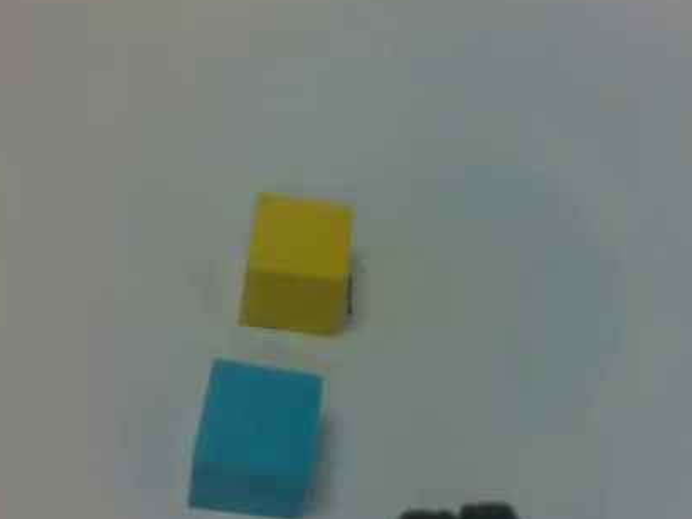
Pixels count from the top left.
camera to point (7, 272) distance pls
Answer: It's roughly 42.0 cm from the lens.
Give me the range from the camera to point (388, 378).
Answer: Somewhere near 42.0 cm.
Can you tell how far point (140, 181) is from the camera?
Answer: Somewhere near 46.4 cm.
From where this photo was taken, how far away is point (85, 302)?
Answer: It's roughly 41.7 cm from the lens.
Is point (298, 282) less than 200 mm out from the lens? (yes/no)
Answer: no
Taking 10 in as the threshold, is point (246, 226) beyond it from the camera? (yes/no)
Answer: yes
